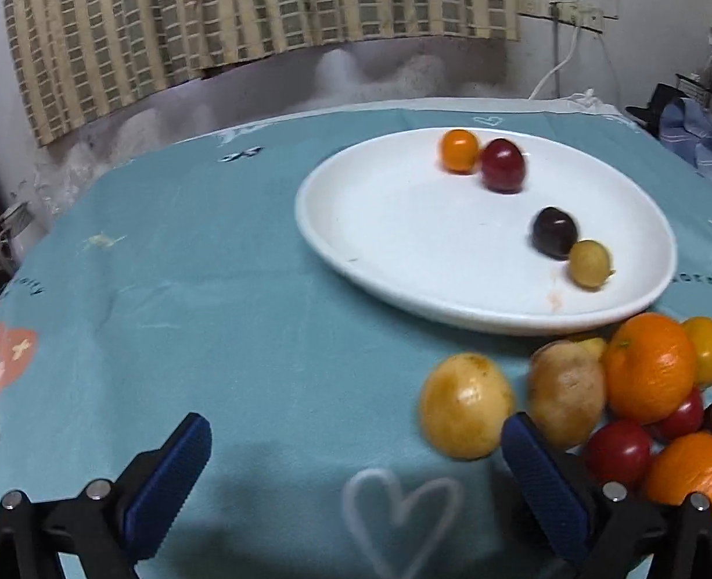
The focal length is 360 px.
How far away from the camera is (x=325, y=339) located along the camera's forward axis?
0.567 ft

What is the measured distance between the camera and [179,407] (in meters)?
0.148

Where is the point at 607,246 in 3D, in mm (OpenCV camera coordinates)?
(170, -32, 196)

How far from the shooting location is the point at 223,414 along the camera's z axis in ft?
0.476

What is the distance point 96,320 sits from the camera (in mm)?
196

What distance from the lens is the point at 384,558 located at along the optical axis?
96 mm

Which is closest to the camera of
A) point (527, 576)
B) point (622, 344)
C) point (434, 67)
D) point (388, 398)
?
point (527, 576)

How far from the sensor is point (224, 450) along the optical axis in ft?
0.432

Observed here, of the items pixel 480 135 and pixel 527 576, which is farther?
pixel 480 135

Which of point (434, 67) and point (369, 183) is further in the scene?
point (434, 67)

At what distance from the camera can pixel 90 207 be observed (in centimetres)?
35.5

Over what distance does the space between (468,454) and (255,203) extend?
0.823ft

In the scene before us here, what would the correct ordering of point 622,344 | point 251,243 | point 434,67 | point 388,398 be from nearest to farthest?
point 622,344, point 388,398, point 251,243, point 434,67

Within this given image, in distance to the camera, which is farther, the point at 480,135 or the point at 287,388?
the point at 480,135

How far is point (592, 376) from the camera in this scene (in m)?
0.101

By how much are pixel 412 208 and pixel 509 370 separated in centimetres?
14.3

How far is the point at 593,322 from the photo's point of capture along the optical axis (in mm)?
121

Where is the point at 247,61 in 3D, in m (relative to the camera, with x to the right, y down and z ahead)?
(-0.270, -0.581, 0.741)

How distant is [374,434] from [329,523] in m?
0.040

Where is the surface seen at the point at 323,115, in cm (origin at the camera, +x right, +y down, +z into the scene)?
(-4.6, -24.7, 46.1)

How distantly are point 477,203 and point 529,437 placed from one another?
20.1cm

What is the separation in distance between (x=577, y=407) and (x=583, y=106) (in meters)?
0.586

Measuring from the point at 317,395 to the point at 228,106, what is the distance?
3.269 ft
